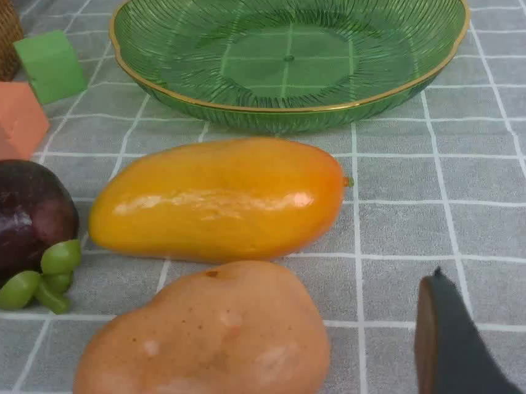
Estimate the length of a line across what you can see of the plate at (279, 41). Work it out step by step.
Real size ≈ 23.0 cm
Edge pixels: (112, 41), (460, 41)
Size in pixels = 460 - 112 = 348 px
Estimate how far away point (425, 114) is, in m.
0.365
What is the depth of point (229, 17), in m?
0.468
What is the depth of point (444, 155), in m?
0.334
